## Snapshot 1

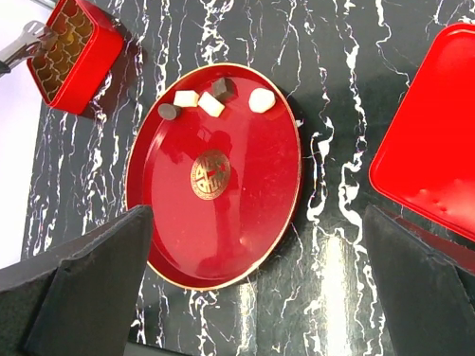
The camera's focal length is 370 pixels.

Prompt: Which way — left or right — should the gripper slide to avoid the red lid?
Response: Left.

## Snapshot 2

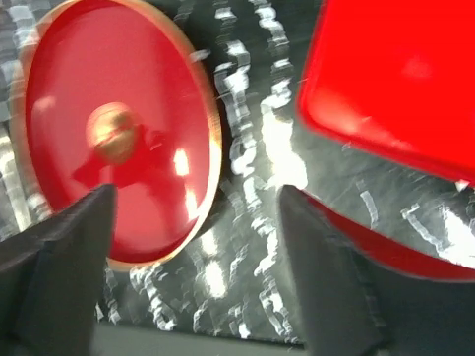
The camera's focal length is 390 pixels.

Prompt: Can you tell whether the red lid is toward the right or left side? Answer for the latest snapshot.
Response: Left.

